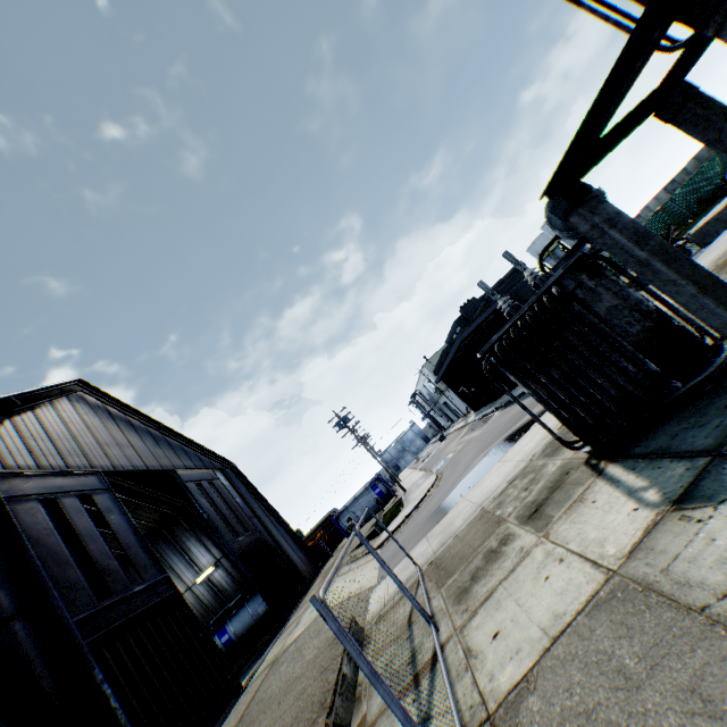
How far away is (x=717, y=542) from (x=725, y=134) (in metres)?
4.89

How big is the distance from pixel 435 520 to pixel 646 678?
1222 cm

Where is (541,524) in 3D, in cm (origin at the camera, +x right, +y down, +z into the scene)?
(318, 288, 651)

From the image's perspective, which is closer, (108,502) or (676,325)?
(676,325)

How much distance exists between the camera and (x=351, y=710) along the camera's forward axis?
21.0 feet

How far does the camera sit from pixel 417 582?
9367 millimetres

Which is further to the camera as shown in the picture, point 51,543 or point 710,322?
point 51,543

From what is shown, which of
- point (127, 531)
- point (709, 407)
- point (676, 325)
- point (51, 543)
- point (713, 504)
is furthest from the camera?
point (127, 531)

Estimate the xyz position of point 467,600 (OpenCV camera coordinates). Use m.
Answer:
(1.83, 4.16, 6.38)

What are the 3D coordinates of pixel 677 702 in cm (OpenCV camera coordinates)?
(224, 242, 259)

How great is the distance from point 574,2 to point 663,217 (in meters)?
32.6

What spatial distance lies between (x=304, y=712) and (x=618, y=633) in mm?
5992

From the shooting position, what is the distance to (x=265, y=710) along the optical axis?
8.75 m

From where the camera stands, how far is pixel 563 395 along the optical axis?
6.45m

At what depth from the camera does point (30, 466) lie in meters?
13.3

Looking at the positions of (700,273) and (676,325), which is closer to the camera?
(700,273)

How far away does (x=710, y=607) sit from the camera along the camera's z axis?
295cm

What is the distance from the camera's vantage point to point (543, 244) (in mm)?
60750

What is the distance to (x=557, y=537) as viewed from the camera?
570cm

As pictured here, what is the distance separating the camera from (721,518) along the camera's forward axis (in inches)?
140

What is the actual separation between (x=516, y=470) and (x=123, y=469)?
17.7m

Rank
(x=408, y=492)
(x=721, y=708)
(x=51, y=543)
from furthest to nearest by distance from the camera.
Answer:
(x=408, y=492) → (x=51, y=543) → (x=721, y=708)

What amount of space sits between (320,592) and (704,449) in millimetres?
4997
